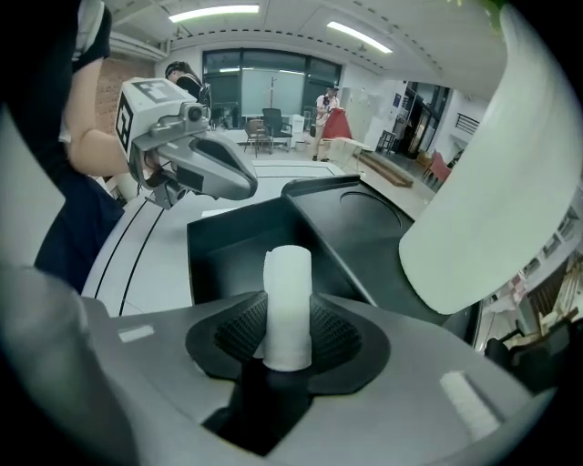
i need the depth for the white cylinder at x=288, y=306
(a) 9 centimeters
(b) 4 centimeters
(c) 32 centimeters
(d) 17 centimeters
a
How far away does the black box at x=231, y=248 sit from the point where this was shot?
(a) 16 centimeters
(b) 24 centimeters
a
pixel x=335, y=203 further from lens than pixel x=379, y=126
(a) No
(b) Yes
a
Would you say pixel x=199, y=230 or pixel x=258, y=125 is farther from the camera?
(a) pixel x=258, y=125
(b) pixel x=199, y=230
a
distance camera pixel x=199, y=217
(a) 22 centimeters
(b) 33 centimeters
a
